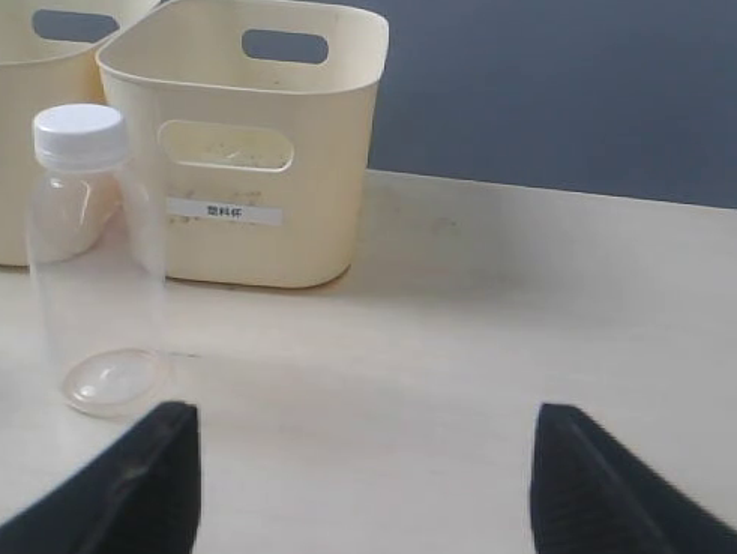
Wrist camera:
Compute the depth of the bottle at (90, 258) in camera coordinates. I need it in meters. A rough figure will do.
0.34 meters
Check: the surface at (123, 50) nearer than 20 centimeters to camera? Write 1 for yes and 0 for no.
0
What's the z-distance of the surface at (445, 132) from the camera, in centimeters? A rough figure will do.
97 centimeters
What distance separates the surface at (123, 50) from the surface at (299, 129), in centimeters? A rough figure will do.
15 centimeters
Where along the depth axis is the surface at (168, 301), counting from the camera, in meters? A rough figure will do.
0.48 meters
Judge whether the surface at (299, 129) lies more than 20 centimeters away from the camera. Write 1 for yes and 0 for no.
1
